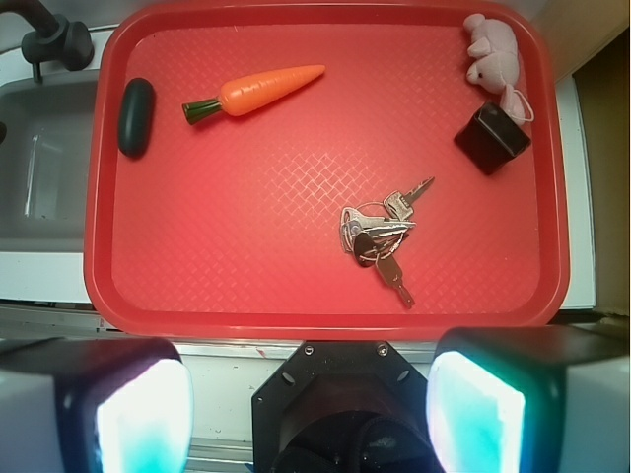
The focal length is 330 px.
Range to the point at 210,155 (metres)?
0.303
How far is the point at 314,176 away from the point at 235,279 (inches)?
4.6
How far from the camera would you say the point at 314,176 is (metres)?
0.299
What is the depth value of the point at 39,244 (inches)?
12.4
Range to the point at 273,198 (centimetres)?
29.9
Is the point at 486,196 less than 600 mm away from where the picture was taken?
Yes
